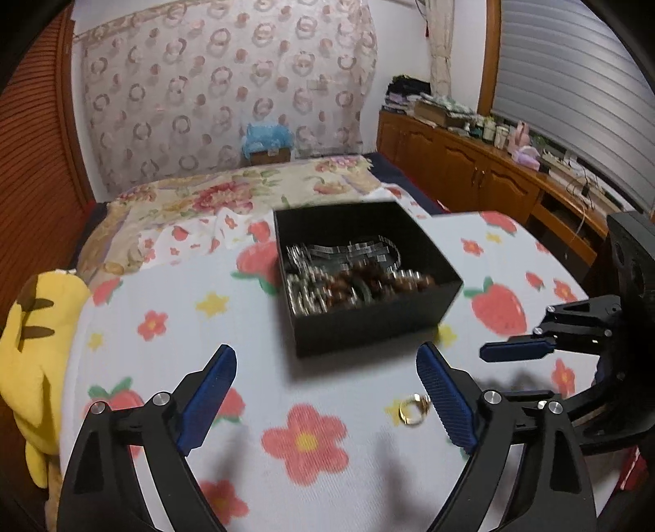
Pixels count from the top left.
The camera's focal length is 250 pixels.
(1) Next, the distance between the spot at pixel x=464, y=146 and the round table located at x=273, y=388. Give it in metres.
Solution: 1.623 m
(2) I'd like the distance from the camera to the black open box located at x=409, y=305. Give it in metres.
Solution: 0.167 m
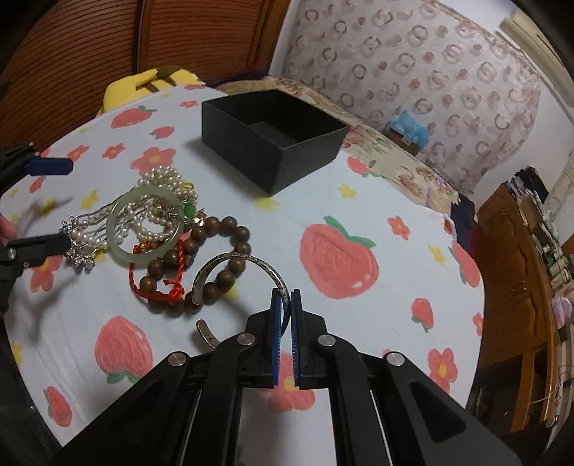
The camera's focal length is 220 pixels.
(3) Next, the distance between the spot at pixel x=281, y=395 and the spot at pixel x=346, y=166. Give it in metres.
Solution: 0.275 m
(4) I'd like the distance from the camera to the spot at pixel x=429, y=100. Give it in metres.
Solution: 1.272 m
